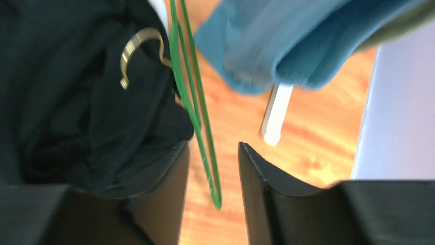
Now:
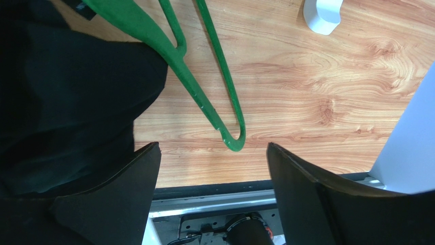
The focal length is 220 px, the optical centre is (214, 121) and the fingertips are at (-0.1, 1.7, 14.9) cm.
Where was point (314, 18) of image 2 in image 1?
[265, 134]
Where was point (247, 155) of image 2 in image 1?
[223, 227]
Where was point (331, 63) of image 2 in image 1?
[282, 165]
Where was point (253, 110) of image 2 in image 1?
[229, 188]
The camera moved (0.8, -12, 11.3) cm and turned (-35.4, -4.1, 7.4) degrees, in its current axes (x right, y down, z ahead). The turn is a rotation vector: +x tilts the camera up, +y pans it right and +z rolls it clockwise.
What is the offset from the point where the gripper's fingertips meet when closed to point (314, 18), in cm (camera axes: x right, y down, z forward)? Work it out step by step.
Match in image 1: (265, 134)
Lens distortion: small
Corrected for the turn = (265, 134) rotated by (35.4, 4.1, -7.4) degrees = (285, -28)
Shift in y = -28 - 18 = -46 px
Pixels from centre = -28 - 121 = -149 px
Depth = (focal length * move down - pixels from centre * move ahead) / shift = (220 * (-12) - (-149) * 11.3) / (-46) = (-2640 - (-1683.7)) / (-46) = -956.3 / (-46) = 20.8 cm
Right of the camera: about 9.6 cm
Down from the camera: about -9.9 cm
Offset = (right, down, depth) - fingertips = (9.6, -9.9, 20.8) - (-0.1, 1.7, 14.9) = (9.7, -11.6, 5.9) cm
Would closing now pinch that exact spot? no
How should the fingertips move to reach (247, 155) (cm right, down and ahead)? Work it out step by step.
Match in image 1: (223, 227)
Lens distortion: small
Corrected for the turn = (223, 227) rotated by (35.4, 4.1, -7.4) degrees = (242, 81)
Shift in y = 81 - 155 = -74 px
Pixels from centre = 81 - 121 = -40 px
Depth = (focal length * move down - pixels from centre * move ahead) / shift = (220 * (-12) - (-40) * 11.3) / (-74) = (-2640 - (-452)) / (-74) = -2188 / (-74) = 29.6 cm
Right of the camera = (x - centre x) * depth / focal length = (247 - 214) * 29.6 / 220 = 4.4 cm
Down from the camera = (y - centre y) * depth / focal length = (155 - 121) * 29.6 / 220 = 4.6 cm
Offset = (right, down, depth) - fingertips = (4.4, 4.6, 29.6) - (-0.1, 1.7, 14.9) = (4.5, 2.9, 14.7) cm
Would closing now pinch that exact spot? no
